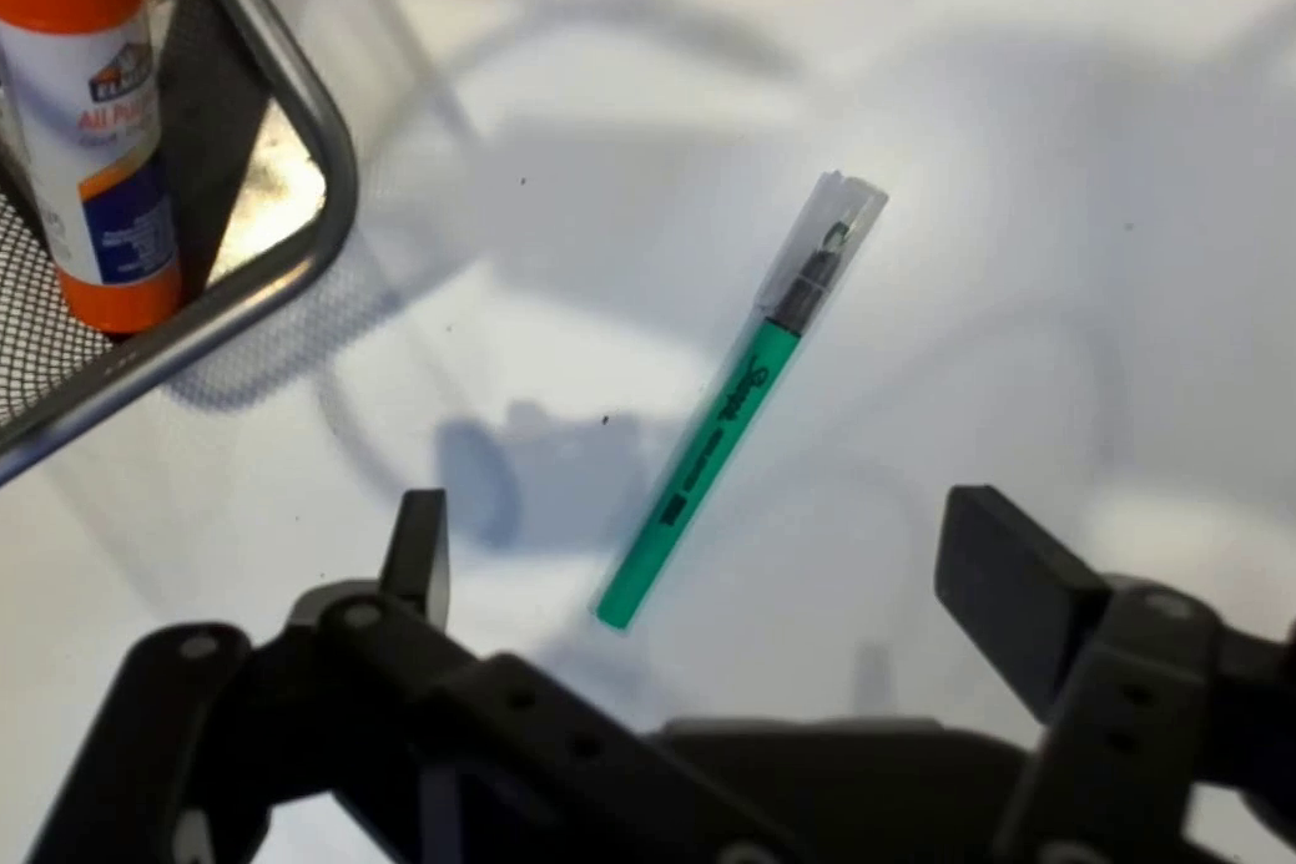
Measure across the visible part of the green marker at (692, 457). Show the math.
Physical size: about 13.7 cm
Edges: (597, 616), (859, 180)
Size in the image = sqrt((859 - 597)^2 + (616 - 180)^2) = 509 px
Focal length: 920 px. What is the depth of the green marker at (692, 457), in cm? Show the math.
Depth = focal length * physical size / size in the image = 920 * 13.7 / 509 = 24.8 cm
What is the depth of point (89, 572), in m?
0.25
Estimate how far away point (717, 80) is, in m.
0.23
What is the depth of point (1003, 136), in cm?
23.8
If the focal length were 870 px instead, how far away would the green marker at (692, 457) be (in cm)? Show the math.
Depth = focal length * physical size / size in the image = 870 * 13.7 / 509 = 23.4 cm
